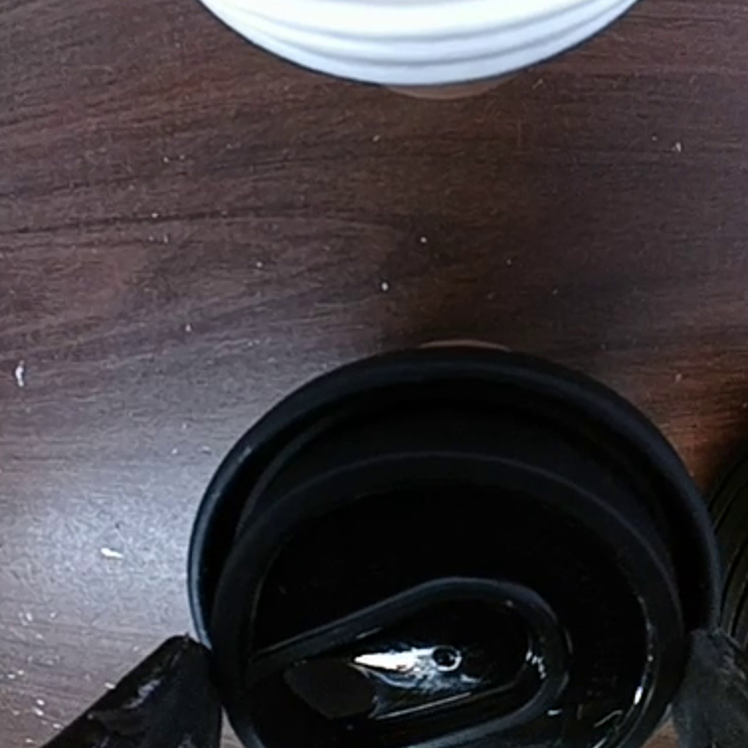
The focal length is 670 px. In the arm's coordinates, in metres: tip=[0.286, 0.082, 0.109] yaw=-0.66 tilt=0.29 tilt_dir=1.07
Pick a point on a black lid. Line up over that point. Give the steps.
Black lid: pixel (456, 590)
Going straight down, the gripper lands at: (445, 677)
Error right in the image ≈ 0.002 m
Error up in the image ≈ 0.018 m
Image right, in the arm's axes = (cos(yaw), sin(yaw)) = (cos(-0.66), sin(-0.66)) = (0.790, -0.613)
Image up, in the arm's axes = (-sin(yaw), cos(yaw)) = (0.613, 0.790)
Move = error right * image right + error up * image up = 0.002 * (0.790, -0.613) + 0.018 * (0.613, 0.790) = (0.013, 0.013) m
Goal = tip + move = (0.286, 0.082) + (0.013, 0.013) = (0.299, 0.095) m
Length of the move = sqrt(0.013^2 + 0.013^2) = 0.018 m
Already lined up (within 0.02 m)? 0.018 < 0.02, so yes
